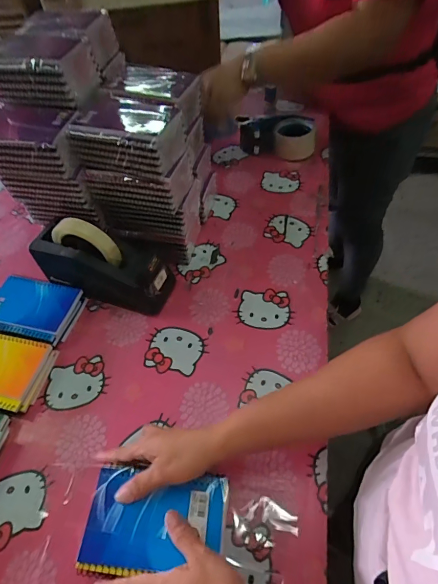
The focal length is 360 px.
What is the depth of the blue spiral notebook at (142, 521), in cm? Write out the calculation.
Edges: (86, 523), (225, 522)
Actual span ≈ 13.6 cm
Apparent span = sqrt((225 - 86)^2 + (523 - 522)^2) = 139 px
Distance from the camera = focal length * actual span / apparent span = 360 * 13.6 / 139 = 35.2 cm
